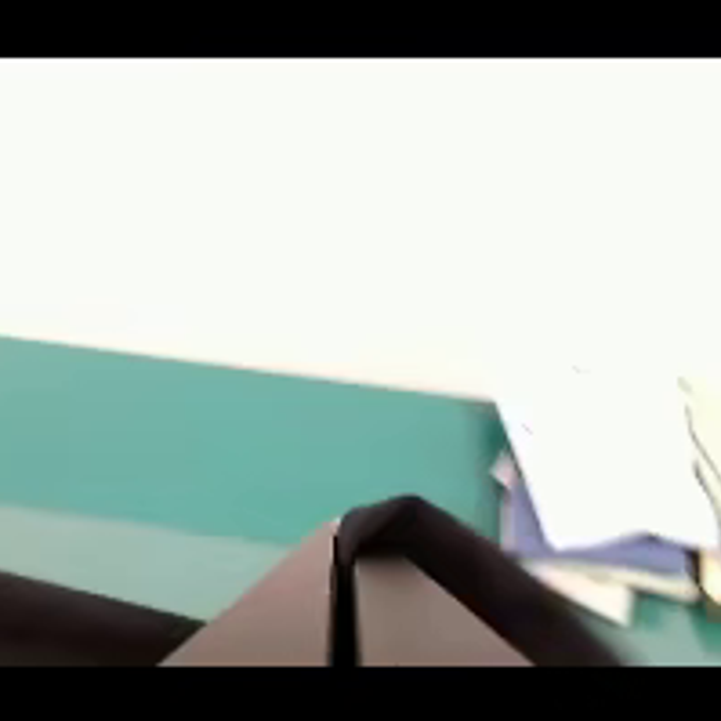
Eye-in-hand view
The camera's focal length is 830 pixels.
Operator: Is the point at 320,581 less than 30 centimetres away from where the picture was taken? Yes or no?
Robot: yes
Operator: What's the range from the camera to the point at 251,610 (centimeters)? No need to be exact.
Robot: 11
Operator: Let me check the distance from the point at 331,599 to the point at 226,643. Measure in centimeters. No need to be exact.
Robot: 2
Operator: How much more remote from the camera is the point at 338,603 than the point at 226,643 (centimeters)? No need to be exact.
Robot: 2
